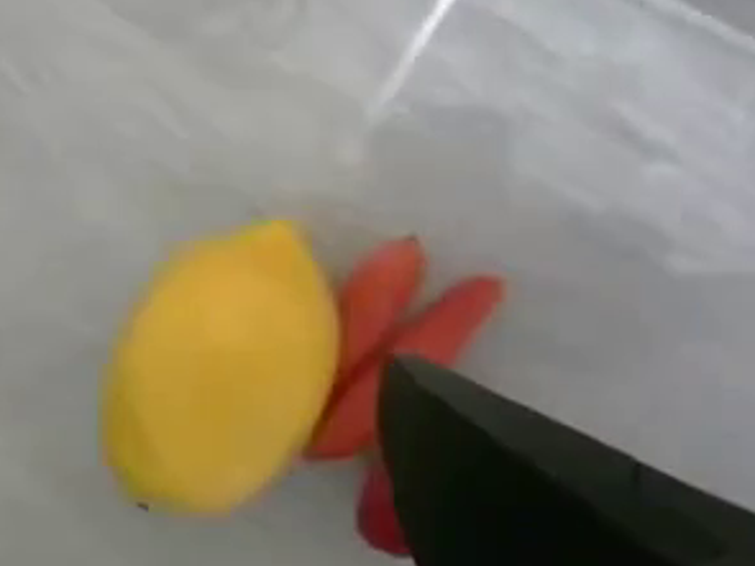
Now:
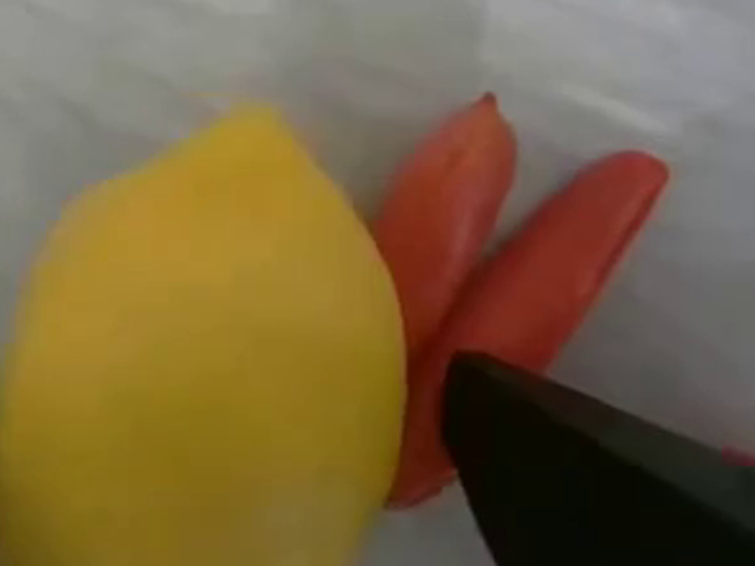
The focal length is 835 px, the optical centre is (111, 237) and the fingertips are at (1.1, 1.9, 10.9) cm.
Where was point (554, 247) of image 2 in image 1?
[437, 323]
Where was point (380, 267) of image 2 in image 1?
[334, 322]
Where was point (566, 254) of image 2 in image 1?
[442, 329]
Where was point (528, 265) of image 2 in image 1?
[423, 330]
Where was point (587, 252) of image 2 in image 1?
[453, 329]
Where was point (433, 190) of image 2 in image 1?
[370, 284]
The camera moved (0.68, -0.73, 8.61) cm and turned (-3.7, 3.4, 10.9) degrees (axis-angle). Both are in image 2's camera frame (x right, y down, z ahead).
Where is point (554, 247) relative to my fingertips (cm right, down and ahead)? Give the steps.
Same point in image 1: (437, 323)
Lens distortion: small
Corrected for the turn = (437, 323) rotated by (3.7, -3.4, -10.9) degrees = (386, 211)
Parallax in x = 386 - 554 = -168 px
Pixels from centre = 386 - 111 = 275 px
Depth = (focal length · move right - pixels from centre · move ahead) / parallax = (835 · 0.68 - 275 · 8.61) / (-168) = (567.8 - 2367.75) / (-168) = -1799.95 / (-168) = 10.7 cm
Right of the camera = (x - centre x) · depth / focal length = (554 - 111) · 10.7 / 835 = 5.7 cm
Down from the camera = (y - centre y) · depth / focal length = (247 - 237) · 10.7 / 835 = 0.1 cm
Offset = (right, down, depth) - fingertips = (5.7, 0.1, 10.7) - (1.1, 1.9, 10.9) = (4.6, -1.8, -0.2) cm
Between the fingers? maybe
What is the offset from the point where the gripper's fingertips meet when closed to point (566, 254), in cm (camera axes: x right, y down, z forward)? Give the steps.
Same point in image 1: (442, 329)
Lens distortion: small
Corrected for the turn = (442, 329) rotated by (3.7, -3.4, -10.9) degrees = (391, 216)
Parallax in x = 391 - 566 = -175 px
Pixels from centre = 391 - 111 = 280 px
Depth = (focal length · move right - pixels from centre · move ahead) / parallax = (835 · 0.68 - 280 · 8.61) / (-175) = (567.8 - 2410.8) / (-175) = -1843 / (-175) = 10.5 cm
Right of the camera = (x - centre x) · depth / focal length = (566 - 111) · 10.5 / 835 = 5.7 cm
Down from the camera = (y - centre y) · depth / focal length = (254 - 237) · 10.5 / 835 = 0.2 cm
Offset = (right, down, depth) - fingertips = (5.7, 0.2, 10.5) - (1.1, 1.9, 10.9) = (4.6, -1.7, -0.4) cm
Between the fingers? maybe
